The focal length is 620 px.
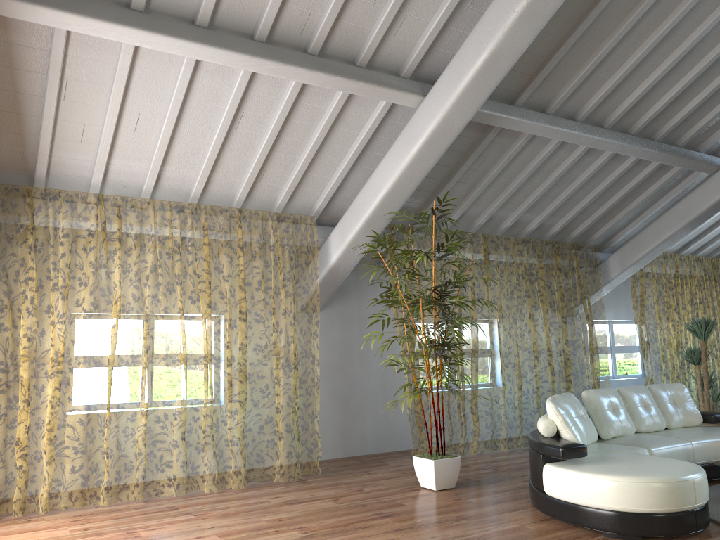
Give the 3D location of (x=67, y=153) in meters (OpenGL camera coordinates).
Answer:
(-2.36, 0.94, -5.03)

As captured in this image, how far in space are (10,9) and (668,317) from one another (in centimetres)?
1934

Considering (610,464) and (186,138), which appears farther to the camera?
(186,138)

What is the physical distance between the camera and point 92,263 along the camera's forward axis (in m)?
12.4

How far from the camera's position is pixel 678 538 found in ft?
12.3

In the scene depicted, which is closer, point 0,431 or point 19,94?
point 19,94

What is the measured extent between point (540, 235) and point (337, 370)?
10.6 ft

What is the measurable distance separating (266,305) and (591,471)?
8.49m

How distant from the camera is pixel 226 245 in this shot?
478 inches

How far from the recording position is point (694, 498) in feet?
12.4

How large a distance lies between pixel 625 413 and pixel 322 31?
13.4 ft

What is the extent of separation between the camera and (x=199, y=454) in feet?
37.1

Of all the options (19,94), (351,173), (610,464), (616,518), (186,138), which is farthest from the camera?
(351,173)

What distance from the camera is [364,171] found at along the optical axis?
243 inches

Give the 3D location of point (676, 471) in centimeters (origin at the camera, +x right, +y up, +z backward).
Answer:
(198, -126, -389)

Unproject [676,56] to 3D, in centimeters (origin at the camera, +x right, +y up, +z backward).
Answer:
(296, 200, -583)

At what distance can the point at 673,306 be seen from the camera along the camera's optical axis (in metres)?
18.6

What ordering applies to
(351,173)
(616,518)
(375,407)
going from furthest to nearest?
(375,407) → (351,173) → (616,518)

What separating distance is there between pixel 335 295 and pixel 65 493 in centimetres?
747

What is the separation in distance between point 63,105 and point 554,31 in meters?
3.97

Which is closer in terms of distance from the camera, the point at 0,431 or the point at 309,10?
the point at 309,10

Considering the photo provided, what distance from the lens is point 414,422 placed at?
10260 mm

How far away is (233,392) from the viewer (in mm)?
11253
